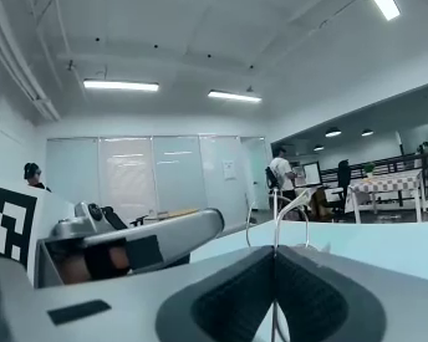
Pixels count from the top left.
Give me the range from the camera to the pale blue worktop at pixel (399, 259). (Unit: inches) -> 13.8 in or so.
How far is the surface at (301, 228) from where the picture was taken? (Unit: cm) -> That's 99.1 cm.
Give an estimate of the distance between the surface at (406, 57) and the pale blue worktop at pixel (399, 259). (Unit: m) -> It's about 3.506 m.
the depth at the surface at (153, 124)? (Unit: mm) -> 4186 mm, roughly.
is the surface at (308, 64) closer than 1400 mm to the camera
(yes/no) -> No
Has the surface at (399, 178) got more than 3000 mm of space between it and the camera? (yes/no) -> No
